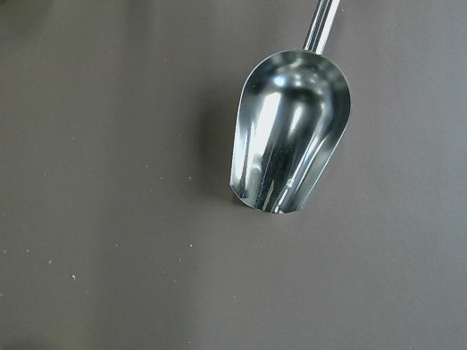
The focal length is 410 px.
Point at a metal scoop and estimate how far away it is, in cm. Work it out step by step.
Pixel: (294, 106)
Edge pixels: (253, 70), (348, 89)
Span in pixels = √((348 - 253)² + (89 - 70)²) = 97 px
True span ≈ 8.4 cm
Depth = focal length × true span / span in pixels = 410 × 8.4 / 97 = 35.5 cm
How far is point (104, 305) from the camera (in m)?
0.381
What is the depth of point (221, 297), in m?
0.380
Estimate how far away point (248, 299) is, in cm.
37.9
